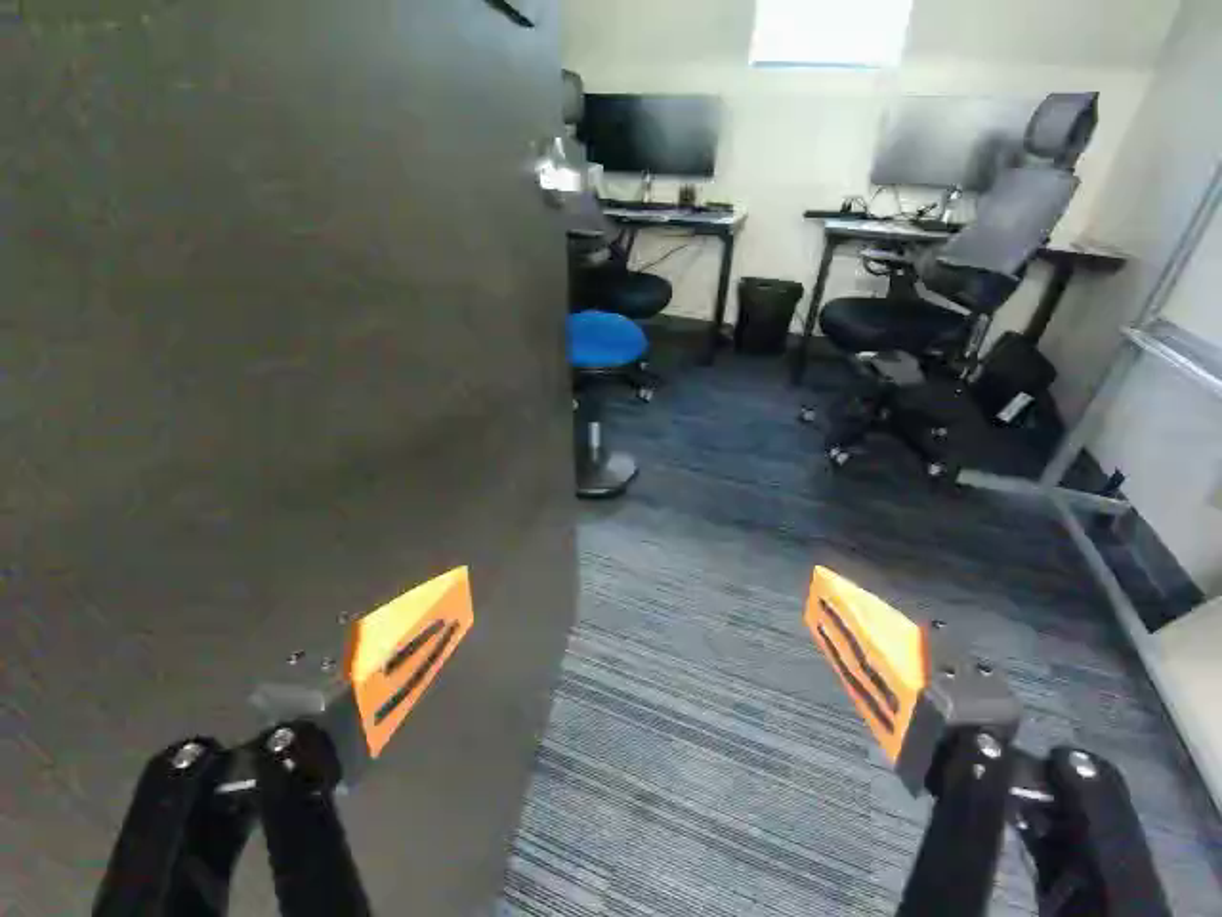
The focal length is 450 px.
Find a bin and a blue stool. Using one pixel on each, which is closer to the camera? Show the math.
Bin: at (766, 314), depth: about 268.9 cm
Blue stool: at (606, 341), depth: about 132.2 cm
Depths: 132.2 < 268.9
Closer: blue stool
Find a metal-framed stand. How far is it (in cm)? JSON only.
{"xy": [1091, 549], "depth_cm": 131.6}
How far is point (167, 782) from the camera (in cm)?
9.4
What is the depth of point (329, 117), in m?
0.272
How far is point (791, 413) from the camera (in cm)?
219.6
